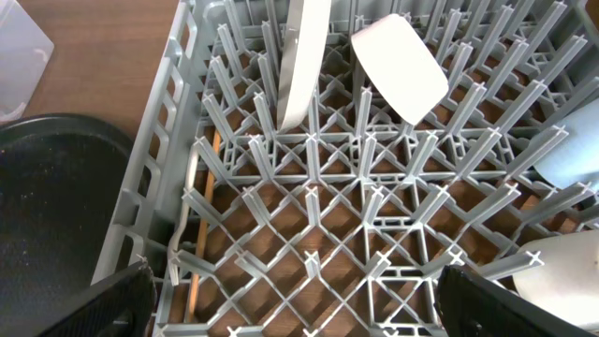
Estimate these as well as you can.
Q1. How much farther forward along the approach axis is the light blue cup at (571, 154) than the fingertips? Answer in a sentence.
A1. The approach depth from the fingertips to the light blue cup at (571, 154) is about 18.8 centimetres.

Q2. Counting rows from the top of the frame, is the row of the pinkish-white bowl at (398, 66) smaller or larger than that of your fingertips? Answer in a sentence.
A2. The row number is smaller for the pinkish-white bowl at (398, 66).

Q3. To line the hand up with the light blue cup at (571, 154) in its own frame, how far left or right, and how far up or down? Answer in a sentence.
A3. The alignment correction needed for the light blue cup at (571, 154) in the gripper's own frame is 25.2 centimetres to the right and 3.3 centimetres down.

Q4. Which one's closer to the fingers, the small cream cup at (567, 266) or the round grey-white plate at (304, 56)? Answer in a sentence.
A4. Of the round grey-white plate at (304, 56) and the small cream cup at (567, 266), the fingertips are closer to the round grey-white plate.

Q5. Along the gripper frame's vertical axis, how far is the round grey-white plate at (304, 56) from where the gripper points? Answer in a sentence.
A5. For the arm to point straight at the round grey-white plate at (304, 56), its up/down shift in the gripper frame is 5.2 centimetres up.

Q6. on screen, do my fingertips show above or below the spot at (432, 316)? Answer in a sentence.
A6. In the image, the fingertips are above the spot at (432, 316).

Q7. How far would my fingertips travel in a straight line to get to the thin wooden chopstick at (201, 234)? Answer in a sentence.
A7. The thin wooden chopstick at (201, 234) is located 25.5 centimetres from the end effector's fingertips.

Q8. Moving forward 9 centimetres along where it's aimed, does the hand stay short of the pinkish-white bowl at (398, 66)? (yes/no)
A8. yes

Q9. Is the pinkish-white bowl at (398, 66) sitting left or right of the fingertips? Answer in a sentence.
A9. The lateral correction needed for the pinkish-white bowl at (398, 66) is to the right.

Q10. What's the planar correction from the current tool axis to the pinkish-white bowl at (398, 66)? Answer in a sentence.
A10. The in-plane displacement from the gripper axis to the pinkish-white bowl at (398, 66) amounts to 9.2 centimetres to the right and 4.0 centimetres up.

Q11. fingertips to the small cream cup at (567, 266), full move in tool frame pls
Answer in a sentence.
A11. The fingertips will meet the small cream cup at (567, 266) after a gripper-frame move of 19.3 centimetres to the right, 8.2 centimetres down and 9.7 centimetres forward.

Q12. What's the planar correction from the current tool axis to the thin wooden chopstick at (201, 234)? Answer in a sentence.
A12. The in-plane displacement from the gripper axis to the thin wooden chopstick at (201, 234) amounts to 10.3 centimetres to the left and 12.9 centimetres down.

